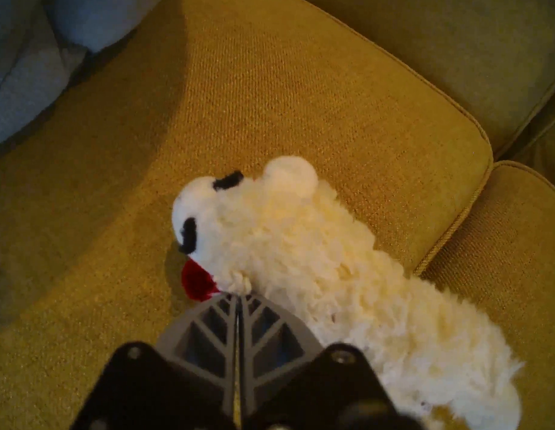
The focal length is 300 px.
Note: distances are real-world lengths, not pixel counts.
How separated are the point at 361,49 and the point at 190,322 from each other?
287mm

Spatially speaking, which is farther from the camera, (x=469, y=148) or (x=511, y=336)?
(x=469, y=148)

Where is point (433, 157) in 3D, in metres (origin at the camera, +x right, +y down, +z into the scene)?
(0.123, -0.045, 0.232)

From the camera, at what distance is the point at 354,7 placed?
310 millimetres

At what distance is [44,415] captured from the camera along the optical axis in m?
0.112

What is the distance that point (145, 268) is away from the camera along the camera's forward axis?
15.0cm

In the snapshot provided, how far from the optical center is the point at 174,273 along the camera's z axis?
0.501ft

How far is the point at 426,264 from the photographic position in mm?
214

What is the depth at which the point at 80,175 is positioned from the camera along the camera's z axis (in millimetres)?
159

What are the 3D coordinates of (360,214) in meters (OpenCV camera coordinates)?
(0.054, 0.000, 0.194)

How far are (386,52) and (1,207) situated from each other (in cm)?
34.8

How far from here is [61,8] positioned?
0.113 metres

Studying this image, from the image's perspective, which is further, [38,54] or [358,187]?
[358,187]

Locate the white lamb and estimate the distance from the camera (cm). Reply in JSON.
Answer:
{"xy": [315, 265], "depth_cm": 11.1}

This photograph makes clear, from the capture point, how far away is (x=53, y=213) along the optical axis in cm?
14.7

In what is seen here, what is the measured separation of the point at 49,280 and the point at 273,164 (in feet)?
0.434

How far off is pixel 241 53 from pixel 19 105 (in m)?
0.165

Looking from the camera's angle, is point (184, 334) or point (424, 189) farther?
point (424, 189)
